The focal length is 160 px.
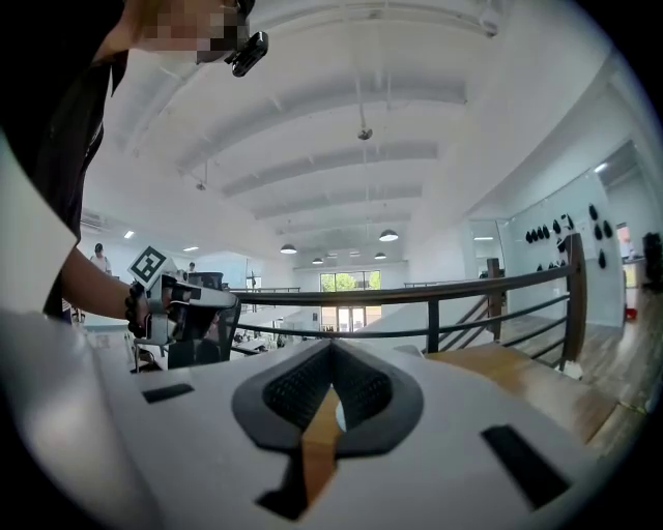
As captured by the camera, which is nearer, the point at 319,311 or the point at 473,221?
the point at 473,221

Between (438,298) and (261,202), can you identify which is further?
(261,202)

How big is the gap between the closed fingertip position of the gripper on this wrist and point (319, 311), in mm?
6685

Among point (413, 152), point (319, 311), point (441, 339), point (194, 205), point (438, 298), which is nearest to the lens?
point (438, 298)

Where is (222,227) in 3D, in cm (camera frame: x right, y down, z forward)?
(-346.9, -104.6, 429.1)

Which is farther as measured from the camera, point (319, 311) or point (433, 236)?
point (319, 311)

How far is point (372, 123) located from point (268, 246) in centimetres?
528.4

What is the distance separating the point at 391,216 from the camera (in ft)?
17.096

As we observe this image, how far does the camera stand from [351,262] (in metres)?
6.423

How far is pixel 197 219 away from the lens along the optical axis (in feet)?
11.883

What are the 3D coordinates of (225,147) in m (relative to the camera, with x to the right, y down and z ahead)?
(-1.979, -2.094, 2.182)

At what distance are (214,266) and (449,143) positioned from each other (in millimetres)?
7908

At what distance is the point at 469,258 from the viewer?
2.628 meters

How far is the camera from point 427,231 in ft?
13.214

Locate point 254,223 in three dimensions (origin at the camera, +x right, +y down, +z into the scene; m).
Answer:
(-2.810, -1.347, 5.230)

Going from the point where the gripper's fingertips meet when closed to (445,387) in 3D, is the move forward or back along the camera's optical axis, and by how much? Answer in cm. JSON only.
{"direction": "back", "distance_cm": 6.5}

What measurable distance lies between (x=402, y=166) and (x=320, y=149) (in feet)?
6.078

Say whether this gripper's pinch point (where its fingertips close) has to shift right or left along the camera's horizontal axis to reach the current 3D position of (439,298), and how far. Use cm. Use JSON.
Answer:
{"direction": "right", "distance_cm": 55.7}

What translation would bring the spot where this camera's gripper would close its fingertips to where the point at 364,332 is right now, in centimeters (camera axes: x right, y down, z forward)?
(18.2, 34.4, 69.3)

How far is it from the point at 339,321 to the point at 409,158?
6.203 meters

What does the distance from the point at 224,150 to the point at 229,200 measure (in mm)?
1914

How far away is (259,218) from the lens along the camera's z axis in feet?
16.430

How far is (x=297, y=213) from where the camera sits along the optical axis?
4.915m

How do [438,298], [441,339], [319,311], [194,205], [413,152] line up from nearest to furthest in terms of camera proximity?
[438,298] < [441,339] < [413,152] < [194,205] < [319,311]

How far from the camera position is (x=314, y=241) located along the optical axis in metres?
6.414

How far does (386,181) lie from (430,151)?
50.66 inches

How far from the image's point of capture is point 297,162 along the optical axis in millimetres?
3064
